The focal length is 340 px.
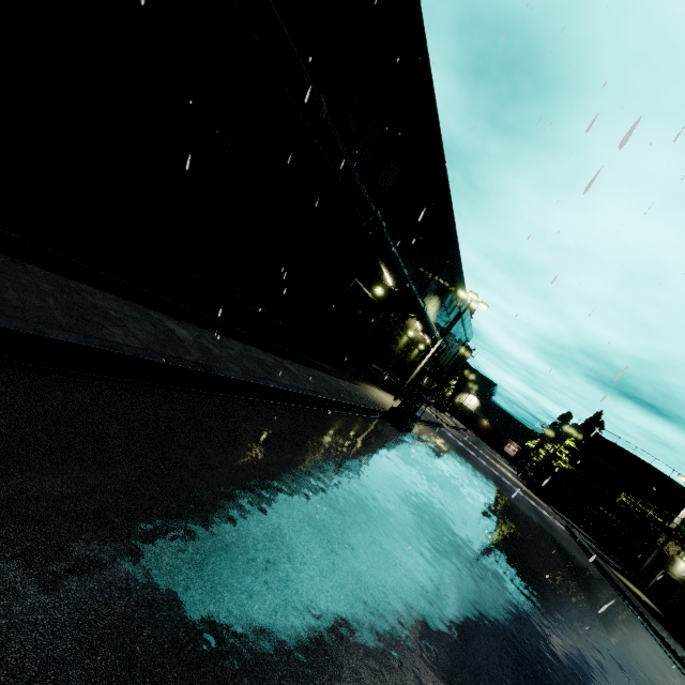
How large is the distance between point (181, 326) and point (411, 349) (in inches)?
897

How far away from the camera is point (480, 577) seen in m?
7.89

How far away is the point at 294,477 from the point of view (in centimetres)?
611

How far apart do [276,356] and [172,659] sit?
10.0 metres

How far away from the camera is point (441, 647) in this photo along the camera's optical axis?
4746 millimetres

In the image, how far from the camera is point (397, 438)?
15867mm

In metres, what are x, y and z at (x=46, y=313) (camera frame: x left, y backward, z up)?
(4.18, -4.83, 0.42)

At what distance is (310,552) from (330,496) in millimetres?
1804

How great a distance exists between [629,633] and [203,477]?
18211 mm

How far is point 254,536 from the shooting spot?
4.17 metres

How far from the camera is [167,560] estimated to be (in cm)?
316

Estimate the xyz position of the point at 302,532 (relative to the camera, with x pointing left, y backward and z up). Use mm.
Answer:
(572, -4883, -2708)

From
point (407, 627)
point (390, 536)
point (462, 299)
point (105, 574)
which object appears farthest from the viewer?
point (462, 299)

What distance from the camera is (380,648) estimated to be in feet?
13.1

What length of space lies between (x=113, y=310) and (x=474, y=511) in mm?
13871

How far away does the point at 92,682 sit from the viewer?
7.00 feet

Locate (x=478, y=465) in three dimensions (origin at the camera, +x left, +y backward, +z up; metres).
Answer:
(-12.28, -30.81, -11.03)

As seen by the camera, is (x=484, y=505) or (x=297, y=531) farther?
(x=484, y=505)

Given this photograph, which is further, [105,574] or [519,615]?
[519,615]

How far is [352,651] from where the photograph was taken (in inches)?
145

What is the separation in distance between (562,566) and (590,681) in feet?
34.5

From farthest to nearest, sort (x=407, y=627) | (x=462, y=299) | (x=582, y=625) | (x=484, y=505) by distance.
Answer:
(x=462, y=299) → (x=484, y=505) → (x=582, y=625) → (x=407, y=627)

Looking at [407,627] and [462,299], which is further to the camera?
[462,299]
